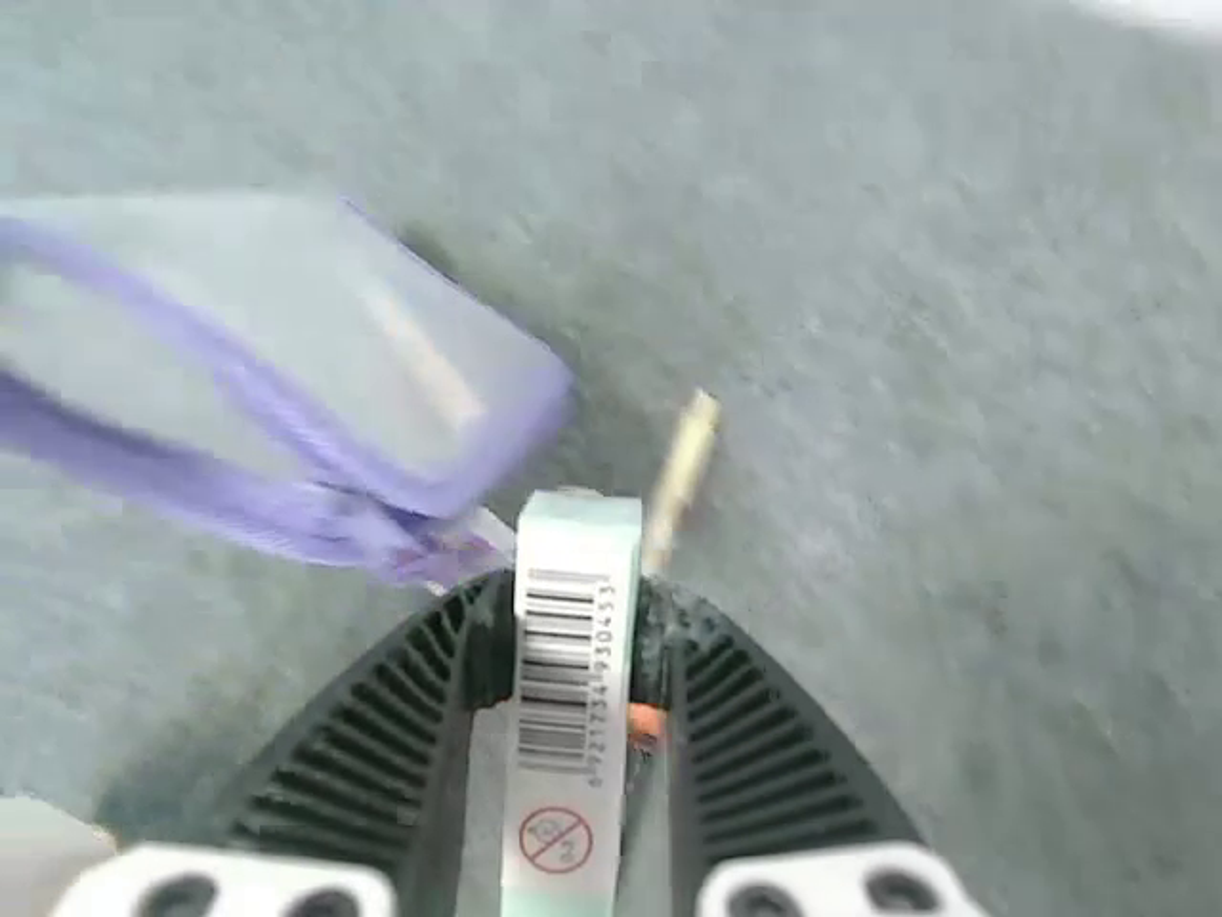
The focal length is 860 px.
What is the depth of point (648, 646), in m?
0.120
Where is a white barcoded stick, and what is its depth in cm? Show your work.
Position in the image: (573, 719)
Edges: (510, 702), (624, 708)
Span in pixels = sqrt((624 - 510)^2 + (708 - 702)^2) = 114 px
Real span: about 1.6 cm
Distance = focal length * real span / span in pixels = 860 * 1.6 / 114 = 12.1 cm
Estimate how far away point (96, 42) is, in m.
0.470
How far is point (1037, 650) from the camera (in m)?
0.312
